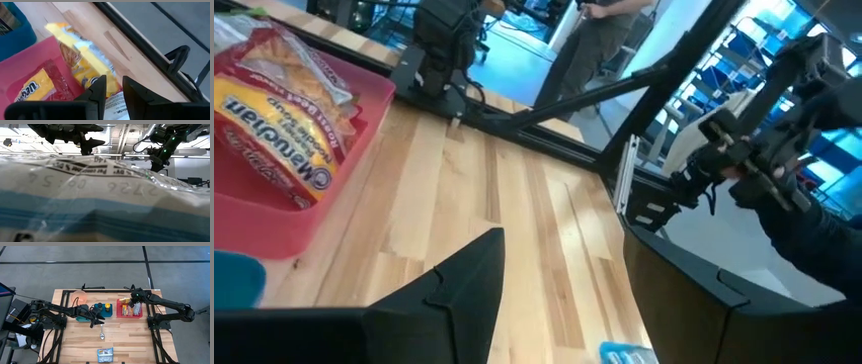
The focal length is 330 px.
With the gripper as reference, the noodle packet at column 275, row 112 sits to the left.
The estimated depth of the noodle packet at column 275, row 112 from the camera is 268 mm.
